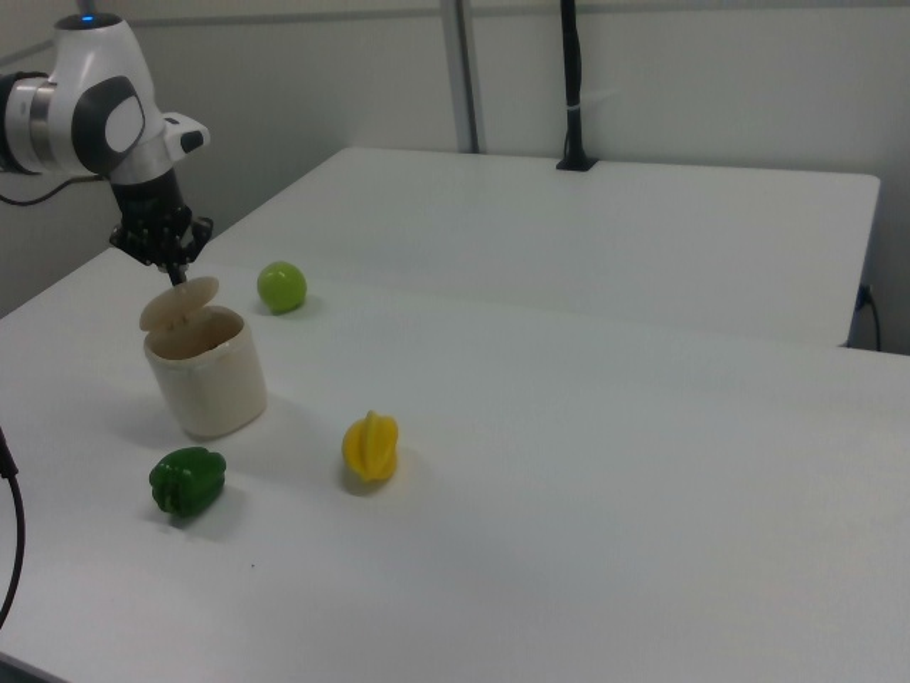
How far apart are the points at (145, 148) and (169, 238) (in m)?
0.138
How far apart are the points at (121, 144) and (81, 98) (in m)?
0.059
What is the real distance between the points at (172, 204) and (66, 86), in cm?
21.1
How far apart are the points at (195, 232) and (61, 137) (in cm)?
25.4
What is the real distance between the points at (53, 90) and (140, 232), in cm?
24.9
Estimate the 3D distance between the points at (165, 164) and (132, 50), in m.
0.134
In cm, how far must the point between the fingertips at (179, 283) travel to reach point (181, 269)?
3.1
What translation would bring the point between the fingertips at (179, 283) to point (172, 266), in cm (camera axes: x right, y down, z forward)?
0.0, -2.0, -2.9
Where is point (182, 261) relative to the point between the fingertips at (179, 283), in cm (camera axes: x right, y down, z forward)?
1.5, -2.7, -3.4
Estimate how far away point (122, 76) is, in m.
0.912
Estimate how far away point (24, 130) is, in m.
0.856
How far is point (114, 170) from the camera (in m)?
0.984
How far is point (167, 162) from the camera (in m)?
1.009
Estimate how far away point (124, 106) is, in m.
0.890
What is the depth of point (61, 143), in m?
0.855
